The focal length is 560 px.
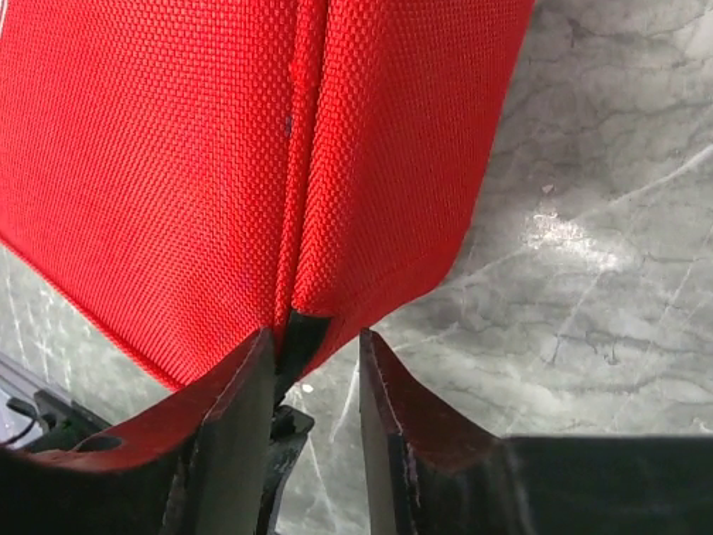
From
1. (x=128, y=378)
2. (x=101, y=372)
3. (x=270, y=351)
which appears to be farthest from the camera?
(x=101, y=372)

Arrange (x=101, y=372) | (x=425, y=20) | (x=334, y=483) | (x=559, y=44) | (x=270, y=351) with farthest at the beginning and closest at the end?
(x=101, y=372) > (x=334, y=483) > (x=559, y=44) > (x=270, y=351) > (x=425, y=20)

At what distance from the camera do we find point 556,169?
17.7 cm

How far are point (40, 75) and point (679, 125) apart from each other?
17.8 centimetres

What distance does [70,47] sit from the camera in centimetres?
14.0

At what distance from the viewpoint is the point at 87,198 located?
16.6cm

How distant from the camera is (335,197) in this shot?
118 millimetres

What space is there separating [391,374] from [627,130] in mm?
107

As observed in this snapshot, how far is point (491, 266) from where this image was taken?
0.203 metres

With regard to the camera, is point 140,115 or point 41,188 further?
point 41,188

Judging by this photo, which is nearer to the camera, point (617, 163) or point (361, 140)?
point (361, 140)

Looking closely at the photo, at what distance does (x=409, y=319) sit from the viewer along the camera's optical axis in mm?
236

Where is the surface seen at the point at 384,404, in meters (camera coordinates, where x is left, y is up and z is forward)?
(-0.005, -0.023, 0.093)

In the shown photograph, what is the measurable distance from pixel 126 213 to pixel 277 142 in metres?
0.064

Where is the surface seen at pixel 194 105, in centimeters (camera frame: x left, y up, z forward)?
(3.5, 3.5, 12.1)

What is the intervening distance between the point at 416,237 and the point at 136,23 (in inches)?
3.33

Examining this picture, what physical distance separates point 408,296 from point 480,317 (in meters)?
0.052

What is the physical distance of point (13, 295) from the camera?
0.567 metres

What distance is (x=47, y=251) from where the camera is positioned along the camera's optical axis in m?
0.199

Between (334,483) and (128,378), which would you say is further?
(128,378)

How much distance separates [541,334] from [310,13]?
5.59 inches

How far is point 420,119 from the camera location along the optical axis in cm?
12.4

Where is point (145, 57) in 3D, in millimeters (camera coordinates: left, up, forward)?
(48, 48, 124)
